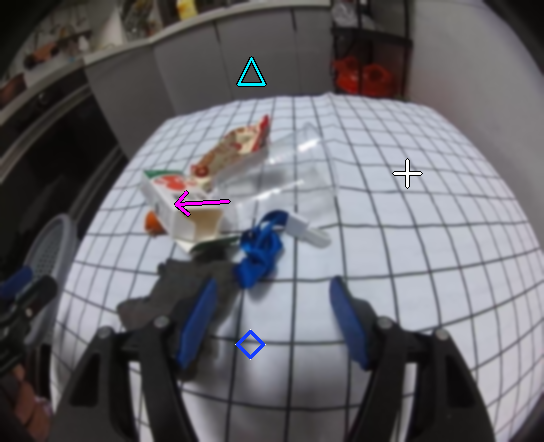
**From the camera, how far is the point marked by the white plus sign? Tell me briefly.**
Roughly 0.208 m from the viewpoint.

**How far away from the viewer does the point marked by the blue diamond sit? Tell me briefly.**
Maybe 0.129 m.

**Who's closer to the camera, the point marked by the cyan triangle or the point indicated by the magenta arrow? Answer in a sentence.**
It looks like the point indicated by the magenta arrow is nearer.

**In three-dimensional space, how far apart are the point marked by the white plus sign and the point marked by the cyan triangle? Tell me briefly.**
Best guess: 0.968 m.

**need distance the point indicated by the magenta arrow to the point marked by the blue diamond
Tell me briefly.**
0.117 m or so.

